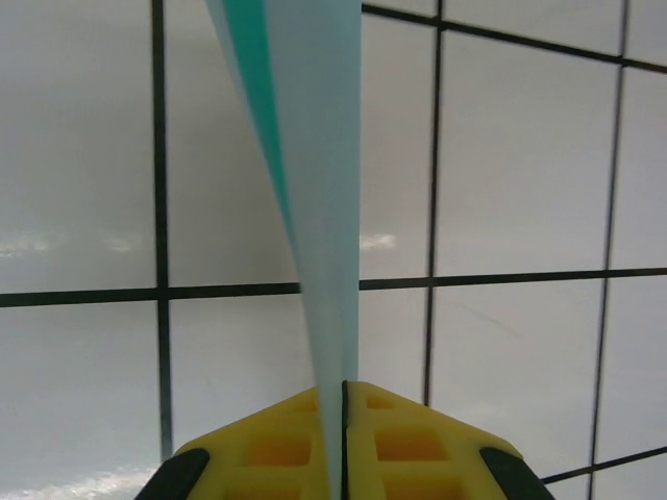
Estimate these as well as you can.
- the point at [236, 310] depth estimate (cm): 14.1
- the point at [523, 97] depth estimate (cm): 17.3
- the point at [101, 107] depth estimate (cm): 12.2
